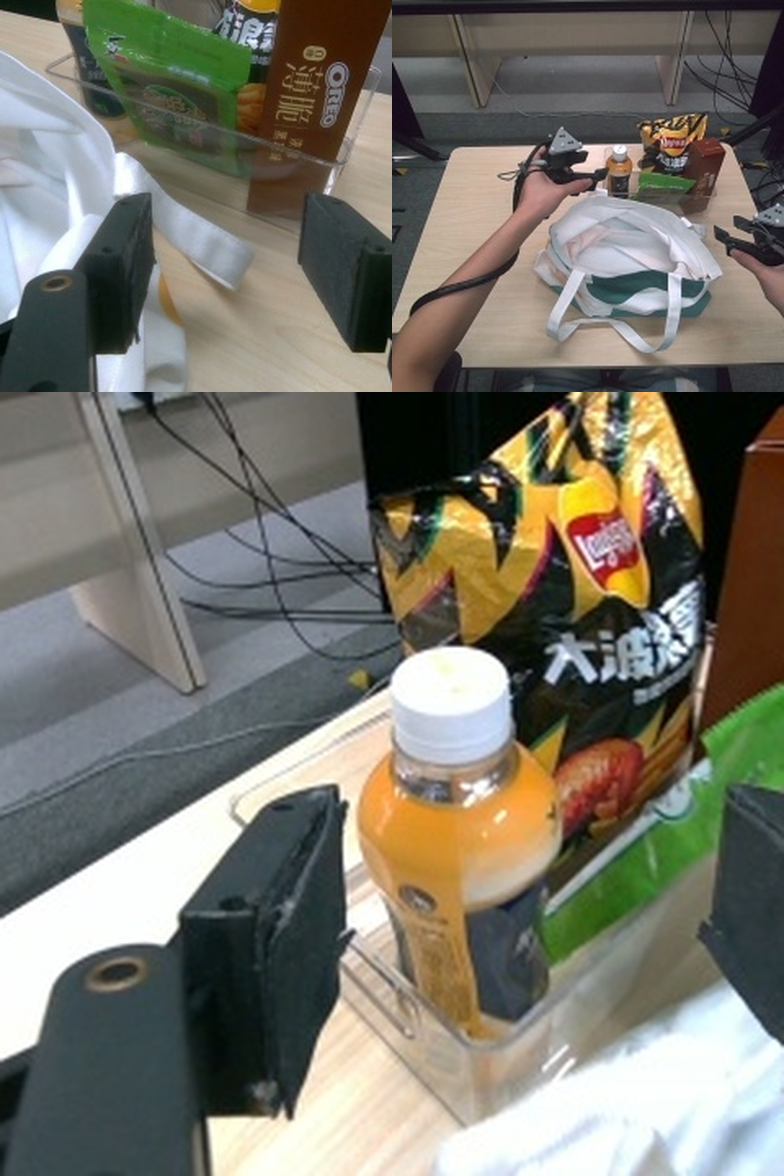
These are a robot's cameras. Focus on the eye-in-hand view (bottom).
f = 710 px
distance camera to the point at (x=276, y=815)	9.4 centimeters
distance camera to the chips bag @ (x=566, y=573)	24.8 centimeters
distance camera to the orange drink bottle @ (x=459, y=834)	18.4 centimeters
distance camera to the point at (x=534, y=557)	24.4 centimeters
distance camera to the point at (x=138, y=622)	170.9 centimeters
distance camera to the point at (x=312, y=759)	31.5 centimeters
